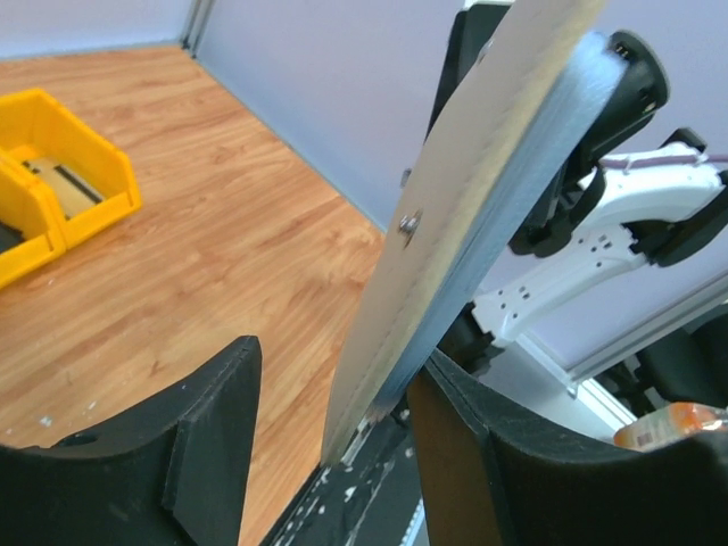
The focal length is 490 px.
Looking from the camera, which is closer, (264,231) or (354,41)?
(264,231)

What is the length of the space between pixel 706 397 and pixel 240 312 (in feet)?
7.450

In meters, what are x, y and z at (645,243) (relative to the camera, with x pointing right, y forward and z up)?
(0.297, 0.538, 0.031)

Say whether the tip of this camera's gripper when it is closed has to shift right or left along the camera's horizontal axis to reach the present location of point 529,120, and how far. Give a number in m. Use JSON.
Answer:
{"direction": "right", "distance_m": 0.035}

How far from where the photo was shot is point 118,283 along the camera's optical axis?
0.554 m

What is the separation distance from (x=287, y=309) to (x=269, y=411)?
0.514 ft

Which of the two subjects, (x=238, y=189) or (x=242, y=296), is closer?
(x=242, y=296)

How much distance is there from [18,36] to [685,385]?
250.3cm

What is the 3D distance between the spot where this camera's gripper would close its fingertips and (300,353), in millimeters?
503

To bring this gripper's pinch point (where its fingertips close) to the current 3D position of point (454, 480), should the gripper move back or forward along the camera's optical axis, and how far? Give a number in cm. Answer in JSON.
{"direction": "back", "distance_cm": 6.3}

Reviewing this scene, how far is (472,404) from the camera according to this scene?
9.0 cm

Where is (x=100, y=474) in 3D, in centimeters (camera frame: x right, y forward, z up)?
(-2.7, 4.7, -2.0)

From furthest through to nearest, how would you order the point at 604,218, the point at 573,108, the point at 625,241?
the point at 625,241 > the point at 604,218 > the point at 573,108

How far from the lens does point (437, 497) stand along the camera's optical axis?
0.327 ft

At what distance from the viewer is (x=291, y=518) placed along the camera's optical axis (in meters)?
0.499

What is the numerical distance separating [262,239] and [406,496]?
404mm

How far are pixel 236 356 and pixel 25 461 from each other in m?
0.076

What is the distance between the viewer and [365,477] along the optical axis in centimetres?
57.7

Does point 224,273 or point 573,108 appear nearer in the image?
point 573,108

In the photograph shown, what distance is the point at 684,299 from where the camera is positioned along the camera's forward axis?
2.685 ft

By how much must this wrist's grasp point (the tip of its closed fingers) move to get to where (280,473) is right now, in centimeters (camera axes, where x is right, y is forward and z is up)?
(-8.0, 37.3, -19.7)

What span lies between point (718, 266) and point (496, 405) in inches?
33.90

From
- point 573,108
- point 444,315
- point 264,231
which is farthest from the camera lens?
point 264,231

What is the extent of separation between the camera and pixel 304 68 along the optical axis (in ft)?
3.059

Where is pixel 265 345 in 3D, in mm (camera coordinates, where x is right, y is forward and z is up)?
(-126, 616, -92)

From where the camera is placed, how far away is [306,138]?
99.8 centimetres

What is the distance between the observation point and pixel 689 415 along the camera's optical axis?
2.604 feet
